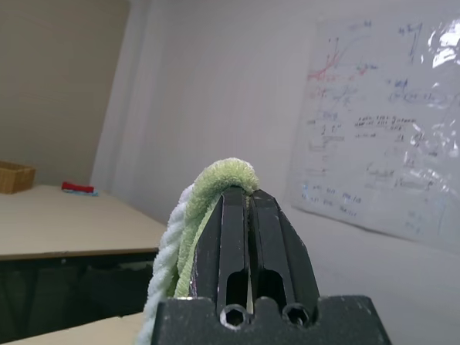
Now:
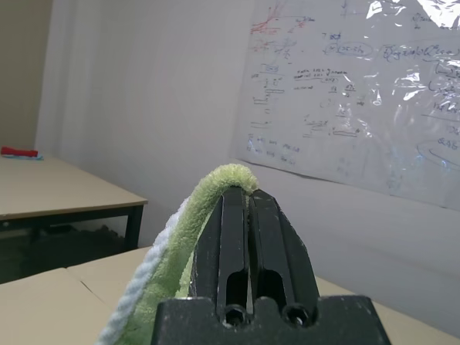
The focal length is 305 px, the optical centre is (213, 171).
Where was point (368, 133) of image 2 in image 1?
[444, 187]
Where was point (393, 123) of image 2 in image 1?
out of view
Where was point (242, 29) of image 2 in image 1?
[299, 76]
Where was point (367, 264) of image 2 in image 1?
[451, 341]
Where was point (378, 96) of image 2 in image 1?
[455, 146]
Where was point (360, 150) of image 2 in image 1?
[434, 204]
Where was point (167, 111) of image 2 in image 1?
[220, 154]
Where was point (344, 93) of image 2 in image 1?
[413, 142]
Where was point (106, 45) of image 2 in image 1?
[163, 90]
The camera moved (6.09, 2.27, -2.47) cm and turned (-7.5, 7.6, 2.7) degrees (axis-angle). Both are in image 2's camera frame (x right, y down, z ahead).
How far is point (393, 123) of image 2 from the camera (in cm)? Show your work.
Match in image 1: out of view, so can't triangulate
Estimated depth ≈ 117.2 cm
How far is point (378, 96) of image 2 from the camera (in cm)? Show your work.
Match in image 1: (455, 146)
Lens distortion: small
Without the rotation = (455, 146) rotated by (7.5, -7.6, -2.7) degrees = (397, 99)
Disparity in x = 397 - 378 = 19 px
Pixels from centre = 397 - 213 = 184 px
Depth = (focal length × move right - pixels from centre × move ahead) / disparity = (305 × 6.09 - 184 × (-2.47)) / 19 = (1857.45 - (-454.48)) / 19 = 2311.93 / 19 = 121.7 cm
